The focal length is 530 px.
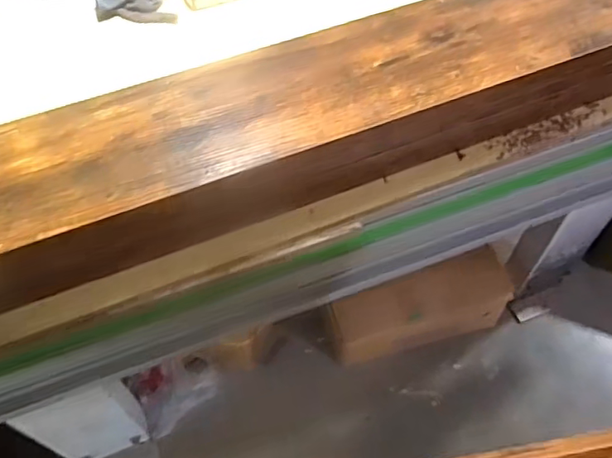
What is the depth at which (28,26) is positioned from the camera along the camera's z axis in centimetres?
94.6

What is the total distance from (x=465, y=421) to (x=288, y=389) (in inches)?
18.53

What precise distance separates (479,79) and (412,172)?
155 millimetres

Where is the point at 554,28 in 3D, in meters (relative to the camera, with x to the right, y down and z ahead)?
(0.346, -0.285, 0.735)

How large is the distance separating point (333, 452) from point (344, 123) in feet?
3.89

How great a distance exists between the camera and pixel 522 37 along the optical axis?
0.72m

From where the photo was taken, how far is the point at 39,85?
2.840 feet

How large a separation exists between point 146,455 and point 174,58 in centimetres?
103.8

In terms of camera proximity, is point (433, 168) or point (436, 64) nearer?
point (436, 64)

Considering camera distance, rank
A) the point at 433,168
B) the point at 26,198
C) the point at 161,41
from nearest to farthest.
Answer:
the point at 26,198 → the point at 433,168 → the point at 161,41

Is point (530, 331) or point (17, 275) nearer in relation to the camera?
point (17, 275)

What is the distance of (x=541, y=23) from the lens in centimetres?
74.2

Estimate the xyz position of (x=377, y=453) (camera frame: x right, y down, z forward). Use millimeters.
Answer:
(181, 585, 1566)

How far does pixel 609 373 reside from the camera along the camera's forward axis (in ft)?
5.29

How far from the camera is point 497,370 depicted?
155.0cm

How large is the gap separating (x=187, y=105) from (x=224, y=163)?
4.38 inches

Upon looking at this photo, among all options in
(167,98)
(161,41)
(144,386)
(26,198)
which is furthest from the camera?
(144,386)

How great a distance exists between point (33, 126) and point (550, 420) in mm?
1469

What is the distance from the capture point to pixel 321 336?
5.148ft

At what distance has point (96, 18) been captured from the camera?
95.7 cm

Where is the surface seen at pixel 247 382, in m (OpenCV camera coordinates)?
(-0.173, 0.413, 1.559)

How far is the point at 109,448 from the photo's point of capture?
1280mm
